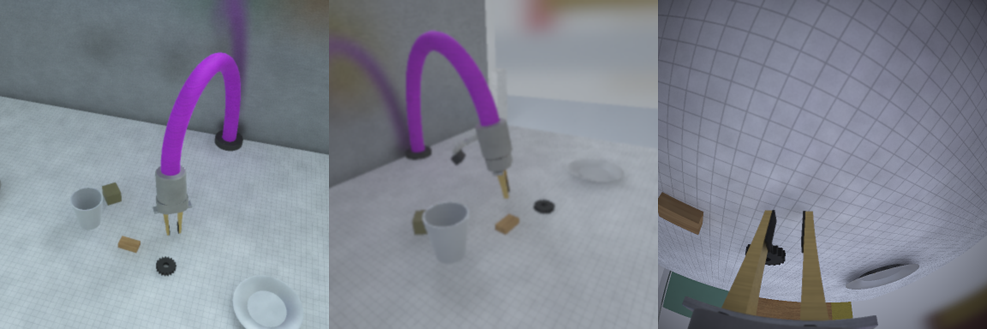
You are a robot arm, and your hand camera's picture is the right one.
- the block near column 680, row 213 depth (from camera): 11.8 centimeters
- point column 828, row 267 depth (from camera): 23.5 centimeters
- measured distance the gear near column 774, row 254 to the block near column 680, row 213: 10.7 centimeters
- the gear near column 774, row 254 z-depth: 17.0 centimeters
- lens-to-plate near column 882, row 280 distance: 31.4 centimeters
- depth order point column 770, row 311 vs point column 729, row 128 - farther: point column 770, row 311
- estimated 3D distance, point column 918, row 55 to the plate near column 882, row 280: 40.3 centimeters
